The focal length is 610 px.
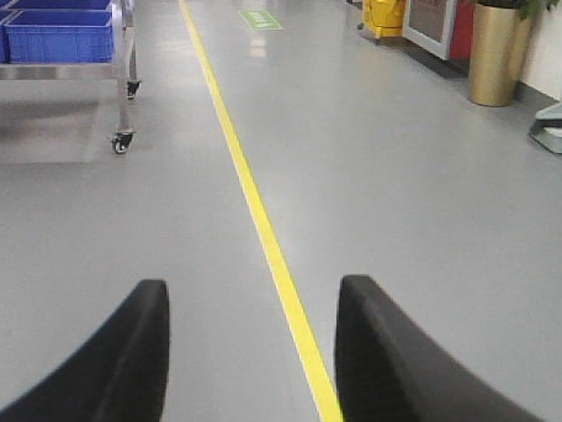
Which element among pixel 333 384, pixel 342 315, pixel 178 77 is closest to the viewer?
pixel 342 315

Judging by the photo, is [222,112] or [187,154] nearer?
[187,154]

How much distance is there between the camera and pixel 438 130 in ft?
10.051

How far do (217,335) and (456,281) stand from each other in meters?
0.772

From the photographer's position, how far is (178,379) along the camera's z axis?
1511 mm

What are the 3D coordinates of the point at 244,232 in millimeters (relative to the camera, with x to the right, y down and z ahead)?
(-126, 75, 2118)

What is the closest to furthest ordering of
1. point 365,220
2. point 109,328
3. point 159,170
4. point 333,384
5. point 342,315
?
point 109,328
point 342,315
point 333,384
point 365,220
point 159,170

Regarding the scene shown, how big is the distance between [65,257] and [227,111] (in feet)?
4.704

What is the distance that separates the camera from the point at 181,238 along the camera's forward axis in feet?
6.744

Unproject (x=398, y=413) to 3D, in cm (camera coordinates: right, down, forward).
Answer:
(1.6, 2.8, 8.8)

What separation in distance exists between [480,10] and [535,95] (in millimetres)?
548

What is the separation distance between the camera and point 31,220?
83.39 inches

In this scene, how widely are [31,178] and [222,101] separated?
1.202 m

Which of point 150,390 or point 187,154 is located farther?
point 187,154

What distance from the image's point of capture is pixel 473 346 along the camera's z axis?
168.1 cm

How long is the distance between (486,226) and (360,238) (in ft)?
1.572

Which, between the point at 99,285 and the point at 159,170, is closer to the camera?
the point at 99,285

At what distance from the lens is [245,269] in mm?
1923

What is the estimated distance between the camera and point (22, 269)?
1.865 m

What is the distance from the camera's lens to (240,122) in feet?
9.911

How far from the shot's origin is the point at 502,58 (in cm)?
327.6

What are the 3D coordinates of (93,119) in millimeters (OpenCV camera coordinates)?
(-932, -455, 2963)

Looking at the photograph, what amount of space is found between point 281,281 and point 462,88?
2.289m
